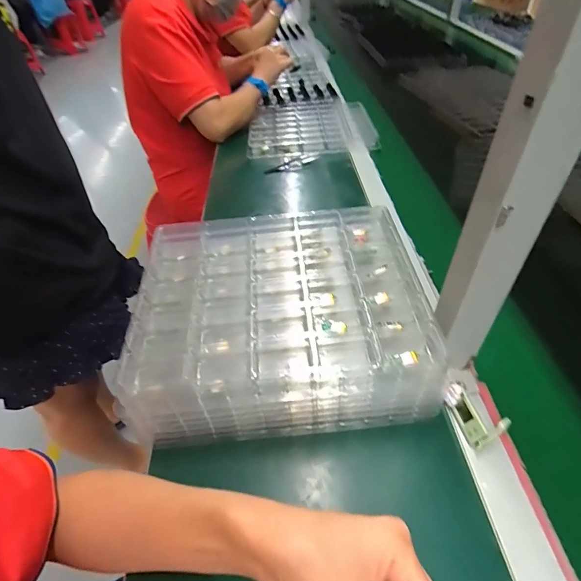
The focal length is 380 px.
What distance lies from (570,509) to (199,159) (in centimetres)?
94.6

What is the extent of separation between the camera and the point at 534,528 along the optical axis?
0.32 m

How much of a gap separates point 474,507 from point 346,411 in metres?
0.14

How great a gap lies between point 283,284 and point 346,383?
13.4 cm

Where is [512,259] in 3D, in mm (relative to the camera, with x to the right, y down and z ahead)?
(186, -26, 316)

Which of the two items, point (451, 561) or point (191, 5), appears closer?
point (451, 561)

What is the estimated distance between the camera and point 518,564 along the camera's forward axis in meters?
0.30

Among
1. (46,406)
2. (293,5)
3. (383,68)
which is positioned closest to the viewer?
(46,406)

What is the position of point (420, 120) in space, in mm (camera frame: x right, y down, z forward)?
(414, -542, 1202)

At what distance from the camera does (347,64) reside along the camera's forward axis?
1.28 metres

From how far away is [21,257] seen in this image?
0.52 meters

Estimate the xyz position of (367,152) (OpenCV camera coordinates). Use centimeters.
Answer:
(16.5, -29.7, 81.4)

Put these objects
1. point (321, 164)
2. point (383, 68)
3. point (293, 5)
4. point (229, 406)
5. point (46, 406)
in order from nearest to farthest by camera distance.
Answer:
point (229, 406), point (46, 406), point (321, 164), point (383, 68), point (293, 5)

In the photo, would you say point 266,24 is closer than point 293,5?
Yes

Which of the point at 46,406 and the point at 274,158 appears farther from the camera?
the point at 274,158

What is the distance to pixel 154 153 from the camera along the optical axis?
99.8 cm

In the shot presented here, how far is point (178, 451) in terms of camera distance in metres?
0.38

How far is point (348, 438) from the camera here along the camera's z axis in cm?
39.7

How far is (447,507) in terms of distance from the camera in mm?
353

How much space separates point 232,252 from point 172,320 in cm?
12.1

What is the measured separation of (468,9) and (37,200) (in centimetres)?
191.1

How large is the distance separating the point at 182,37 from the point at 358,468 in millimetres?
903

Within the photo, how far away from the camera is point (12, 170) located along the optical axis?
0.51 meters
